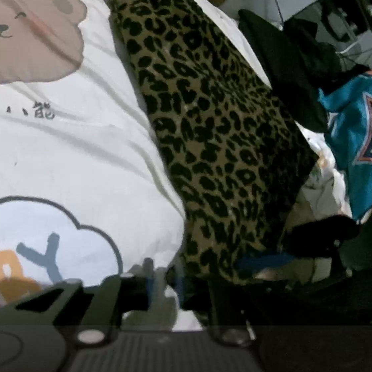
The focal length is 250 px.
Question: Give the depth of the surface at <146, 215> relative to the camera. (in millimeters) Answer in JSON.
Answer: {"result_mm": 204}

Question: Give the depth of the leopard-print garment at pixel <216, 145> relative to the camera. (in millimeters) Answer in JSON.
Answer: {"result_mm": 276}

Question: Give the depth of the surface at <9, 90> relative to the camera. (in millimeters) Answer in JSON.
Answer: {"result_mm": 161}

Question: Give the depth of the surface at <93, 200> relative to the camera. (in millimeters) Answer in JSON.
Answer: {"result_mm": 183}

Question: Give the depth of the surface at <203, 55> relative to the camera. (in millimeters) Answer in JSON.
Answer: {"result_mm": 302}

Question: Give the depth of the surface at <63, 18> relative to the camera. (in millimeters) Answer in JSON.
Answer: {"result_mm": 213}

